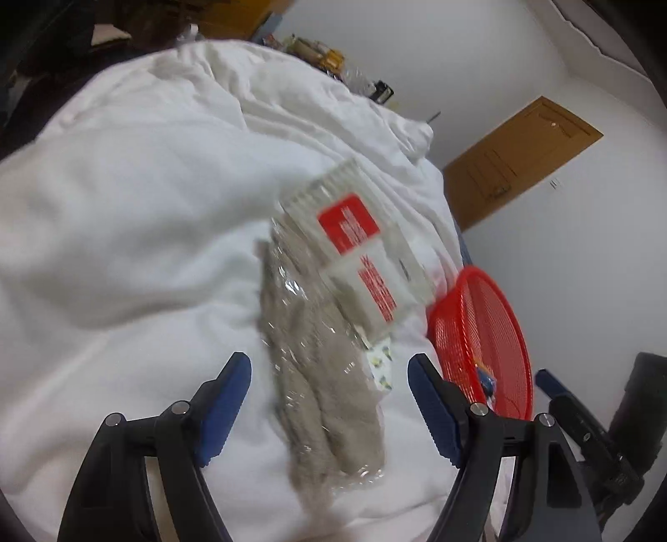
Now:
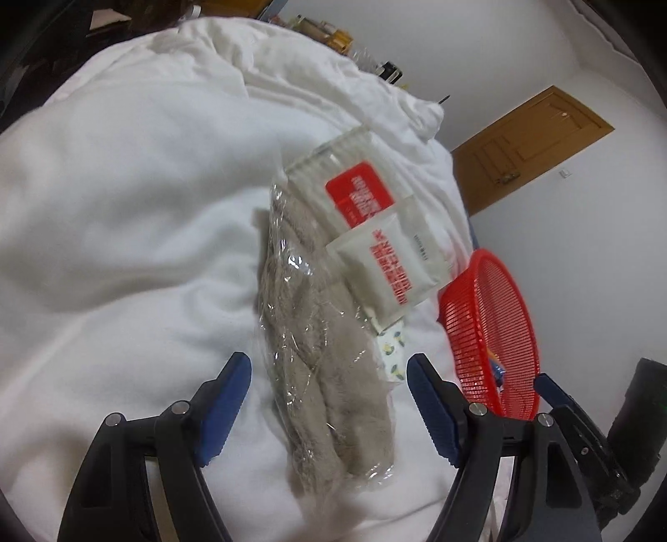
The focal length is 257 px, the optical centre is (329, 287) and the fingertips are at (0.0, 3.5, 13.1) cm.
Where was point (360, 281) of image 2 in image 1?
[350, 302]
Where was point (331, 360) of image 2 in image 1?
[325, 371]
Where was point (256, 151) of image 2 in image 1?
[256, 187]
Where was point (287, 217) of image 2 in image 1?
[284, 247]
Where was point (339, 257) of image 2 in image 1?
[330, 282]
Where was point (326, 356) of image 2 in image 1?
[320, 368]
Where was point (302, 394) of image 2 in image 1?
[300, 398]
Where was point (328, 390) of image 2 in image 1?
[323, 397]
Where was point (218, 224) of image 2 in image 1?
[225, 254]
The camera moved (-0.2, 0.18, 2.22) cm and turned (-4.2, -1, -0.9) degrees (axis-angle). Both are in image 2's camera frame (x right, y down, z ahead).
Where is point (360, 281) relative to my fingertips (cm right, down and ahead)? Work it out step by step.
Match in image 1: (350, 302)
Lens distortion: small
Without the rotation = (350, 302) rotated by (4.2, 1, 0.9) degrees = (354, 284)
Disparity in x = 354 - 360 = -6 px, too small to triangulate
Estimated depth: about 17.8 cm
Right of the camera = (x - centre x) * depth / focal length = (360 - 329) * 17.8 / 257 = 2.1 cm
Down from the camera = (y - centre y) * depth / focal length = (281 - 287) * 17.8 / 257 = -0.4 cm
Offset = (right, down, depth) - fingertips = (2.1, -0.4, 17.8) - (0.0, 3.5, 13.1) = (2.1, -3.9, 4.7) cm
Between the fingers? no
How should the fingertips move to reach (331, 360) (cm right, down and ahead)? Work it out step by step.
Match in image 1: (325, 371)
Lens distortion: small
Without the rotation = (325, 371) rotated by (4.2, 1, 0.9) degrees = (328, 351)
Disparity in y = 351 - 360 = -9 px, too small to triangulate
Estimated depth: about 13.2 cm
Right of the camera: about 0.1 cm
Down from the camera: about 3.9 cm
Offset = (right, down, depth) - fingertips = (0.1, 3.9, 13.2) - (0.0, 3.5, 13.1) = (0.1, 0.4, 0.1) cm
Between the fingers? yes
